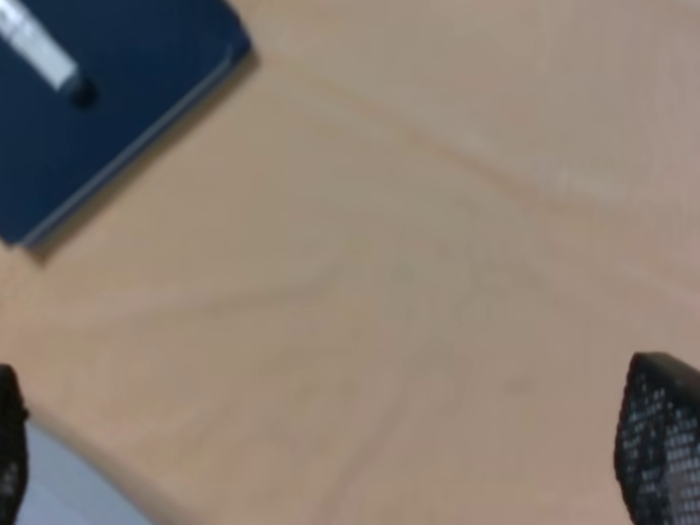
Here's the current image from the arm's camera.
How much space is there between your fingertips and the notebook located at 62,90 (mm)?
~289 mm
